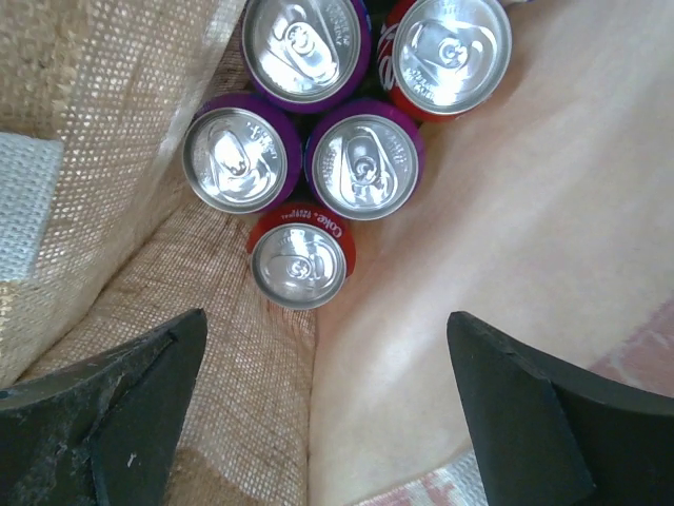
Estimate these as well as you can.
**Give the horizontal offset in the image from the fingertips to the red Coke can seen at [443, 50]. (in cm)**
Right: 5.2 cm

**Is the gripper lined up with the beverage seen at [242, 150] to within 2 cm? Return a boolean.**
False

**What is the depth value of the beverage seen at [242, 150]? (in cm)**
21.0 cm

**Give the along-axis distance from the fingertip plane to the red Coke can seen at [443, 50]. (in cm)**
10.8 cm

